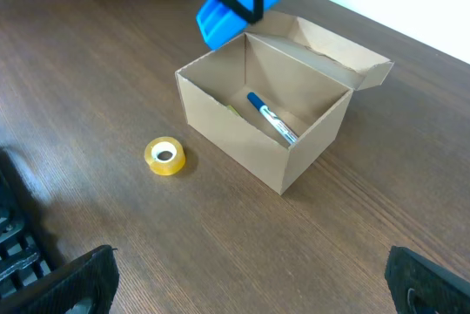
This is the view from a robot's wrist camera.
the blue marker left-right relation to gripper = right
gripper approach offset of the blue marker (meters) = 0.355
